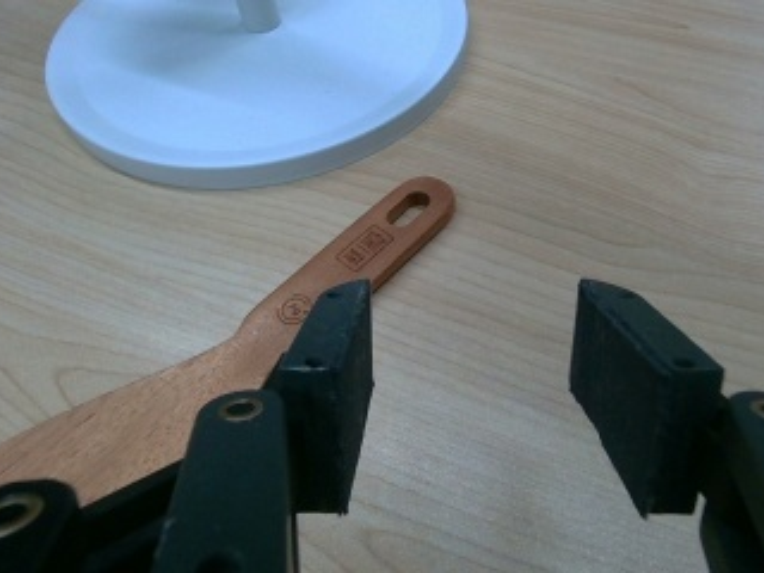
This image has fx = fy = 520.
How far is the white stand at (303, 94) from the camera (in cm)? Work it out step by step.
Actual span ≈ 18.0 cm
Opposite edges: (51, 94), (445, 94)
Span in the image = 445 − 51 = 394 px
Distance = focal length × actual span ÷ span in the image = 520 × 18.0 ÷ 394 = 23.8 cm
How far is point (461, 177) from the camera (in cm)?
21.5
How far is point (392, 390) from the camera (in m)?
0.166
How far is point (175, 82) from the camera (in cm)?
23.9
